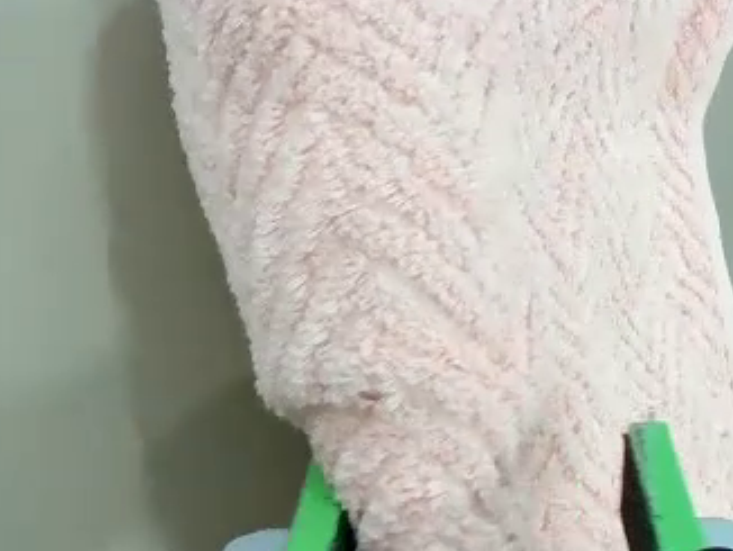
estimated depth of the towel at 459,262: 15.4 cm.
range to pixel 261,106: 15.2 cm.
more distant of pixel 248,120 / pixel 32,32: Pixel 32,32.
